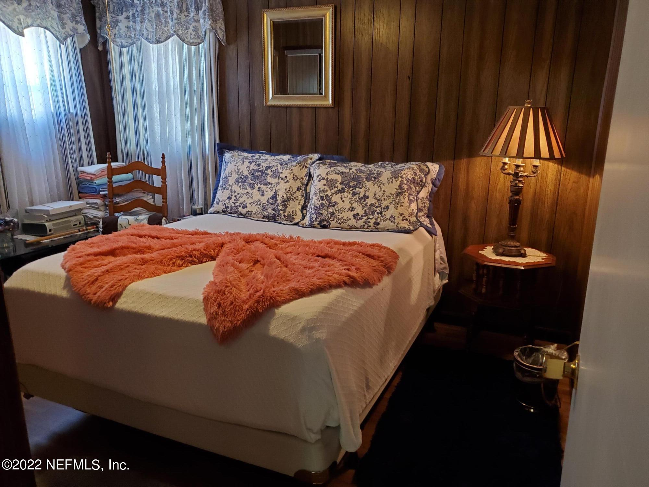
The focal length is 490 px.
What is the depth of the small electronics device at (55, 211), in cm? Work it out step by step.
Opposite edges: (23, 216), (86, 204)
True size: about 42.0 cm
Apparent size = sqrt((86 - 23)^2 + (216 - 204)^2) = 64 px
Depth = focal length * true size / apparent size = 490 * 42.0 / 64 = 321.6 cm
